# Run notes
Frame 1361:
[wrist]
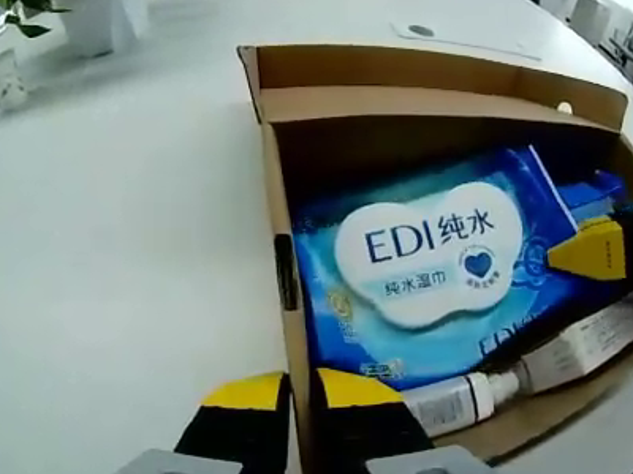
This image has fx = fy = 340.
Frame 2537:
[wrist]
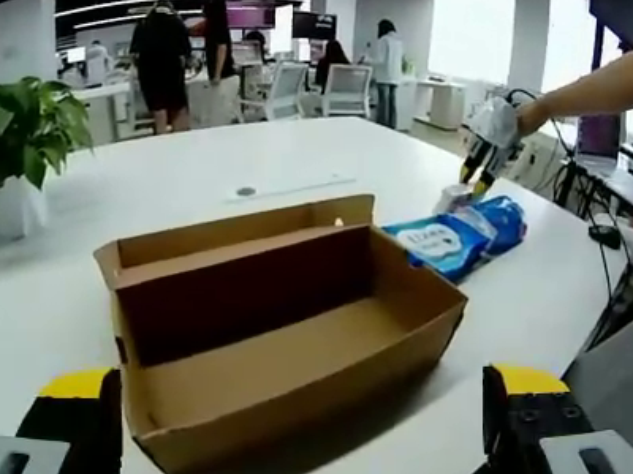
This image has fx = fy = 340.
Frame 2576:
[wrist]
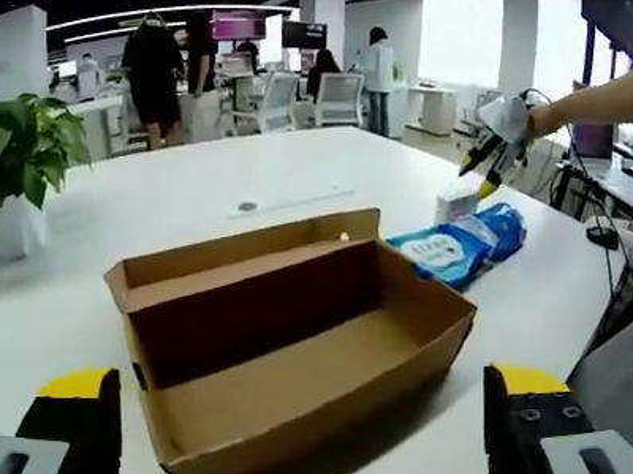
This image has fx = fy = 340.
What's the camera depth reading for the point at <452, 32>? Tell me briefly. Around 457.5 centimeters.
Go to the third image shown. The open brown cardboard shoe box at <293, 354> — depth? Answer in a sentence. It's roughly 34.6 centimeters from the lens.
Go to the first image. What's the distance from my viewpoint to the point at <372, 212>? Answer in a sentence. Its depth is about 18.1 centimeters.
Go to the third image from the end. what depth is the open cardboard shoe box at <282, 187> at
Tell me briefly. Around 13.5 centimeters.
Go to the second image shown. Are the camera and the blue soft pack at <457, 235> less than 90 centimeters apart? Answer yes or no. yes
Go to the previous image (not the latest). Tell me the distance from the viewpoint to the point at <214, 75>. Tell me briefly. About 249.0 centimeters from the camera.
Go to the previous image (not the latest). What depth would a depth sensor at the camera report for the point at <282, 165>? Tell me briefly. Maybe 80.5 centimeters.
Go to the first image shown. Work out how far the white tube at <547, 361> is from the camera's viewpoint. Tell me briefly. Depth: 13.7 centimeters.
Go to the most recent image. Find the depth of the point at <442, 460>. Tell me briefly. About 23.6 centimeters.
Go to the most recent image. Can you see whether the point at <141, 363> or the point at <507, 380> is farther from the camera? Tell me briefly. the point at <141, 363>
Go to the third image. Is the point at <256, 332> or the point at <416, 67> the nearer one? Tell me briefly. The point at <256, 332>, by the look of it.
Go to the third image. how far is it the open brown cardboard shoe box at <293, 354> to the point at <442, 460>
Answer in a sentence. I get 19.2 centimeters.
